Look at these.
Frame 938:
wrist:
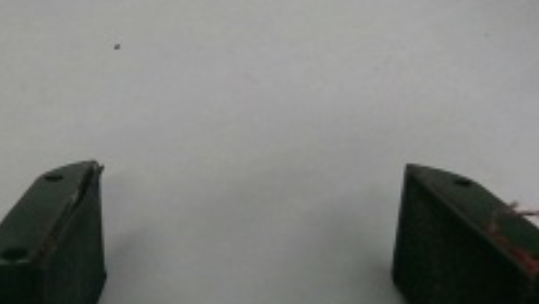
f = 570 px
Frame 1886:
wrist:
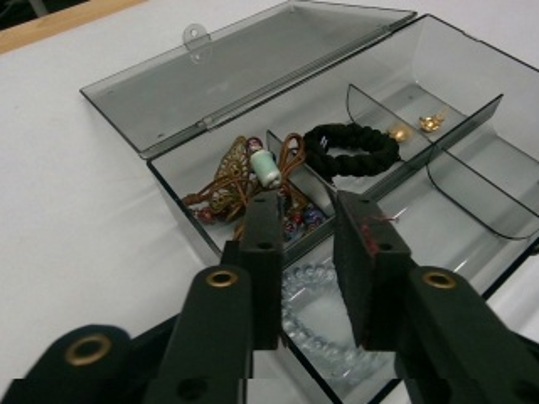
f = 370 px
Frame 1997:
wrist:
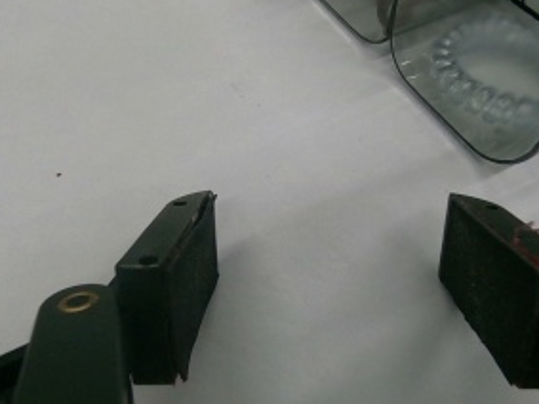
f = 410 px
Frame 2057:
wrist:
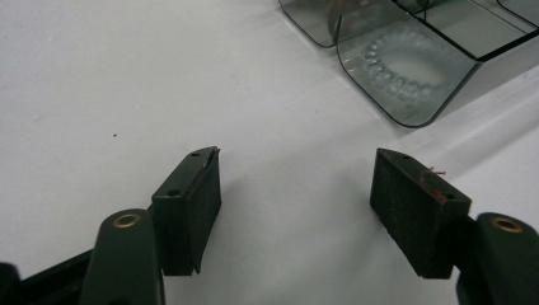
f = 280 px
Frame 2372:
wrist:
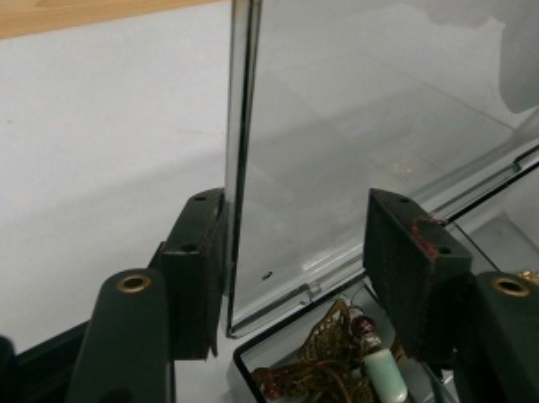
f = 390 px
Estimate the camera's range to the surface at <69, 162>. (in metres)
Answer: ~0.188 meters
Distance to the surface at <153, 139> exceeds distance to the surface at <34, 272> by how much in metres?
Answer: ~0.050 meters
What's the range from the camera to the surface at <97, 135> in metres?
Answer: ~0.200 meters
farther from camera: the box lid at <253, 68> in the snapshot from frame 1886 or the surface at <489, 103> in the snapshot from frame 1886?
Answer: the box lid at <253, 68> in the snapshot from frame 1886
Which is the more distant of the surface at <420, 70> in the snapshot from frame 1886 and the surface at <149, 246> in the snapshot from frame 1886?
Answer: the surface at <420, 70> in the snapshot from frame 1886
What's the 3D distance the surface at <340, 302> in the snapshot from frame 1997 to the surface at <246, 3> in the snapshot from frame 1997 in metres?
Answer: ~0.125 meters
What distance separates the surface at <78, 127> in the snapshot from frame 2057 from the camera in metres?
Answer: ~0.125 meters
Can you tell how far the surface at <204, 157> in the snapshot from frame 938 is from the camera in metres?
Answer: ~0.120 meters
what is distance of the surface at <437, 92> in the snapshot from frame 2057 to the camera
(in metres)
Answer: ~0.097 meters
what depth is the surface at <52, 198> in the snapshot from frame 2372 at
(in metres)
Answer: ~0.176 meters
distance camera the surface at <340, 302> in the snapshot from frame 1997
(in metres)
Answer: ~0.103 meters
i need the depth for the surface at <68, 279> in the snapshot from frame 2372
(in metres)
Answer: ~0.157 meters
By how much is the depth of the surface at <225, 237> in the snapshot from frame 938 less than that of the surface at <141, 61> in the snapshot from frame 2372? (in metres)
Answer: 0.127 meters
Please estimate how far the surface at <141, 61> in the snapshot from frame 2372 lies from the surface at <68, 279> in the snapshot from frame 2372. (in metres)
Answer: ~0.144 meters
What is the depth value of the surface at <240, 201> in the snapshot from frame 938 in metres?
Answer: ~0.115 meters
